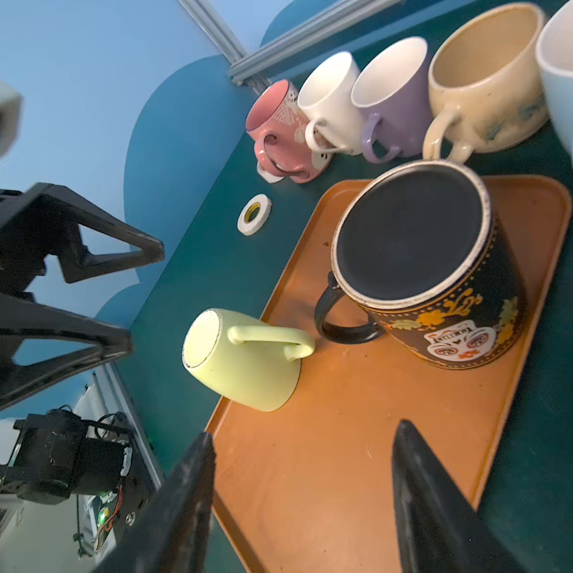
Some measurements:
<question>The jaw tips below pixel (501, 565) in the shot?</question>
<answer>No.</answer>
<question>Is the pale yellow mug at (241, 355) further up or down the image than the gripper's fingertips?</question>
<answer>Up.</answer>
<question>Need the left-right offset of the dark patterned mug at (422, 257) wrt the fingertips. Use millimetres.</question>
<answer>Right: 77 mm.</answer>
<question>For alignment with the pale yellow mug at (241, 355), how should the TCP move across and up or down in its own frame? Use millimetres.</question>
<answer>Left: 42 mm / down: 111 mm.</answer>
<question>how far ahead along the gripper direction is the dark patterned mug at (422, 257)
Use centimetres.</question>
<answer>10.5 cm.</answer>
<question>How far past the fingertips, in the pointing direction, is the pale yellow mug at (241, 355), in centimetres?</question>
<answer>16.8 cm.</answer>
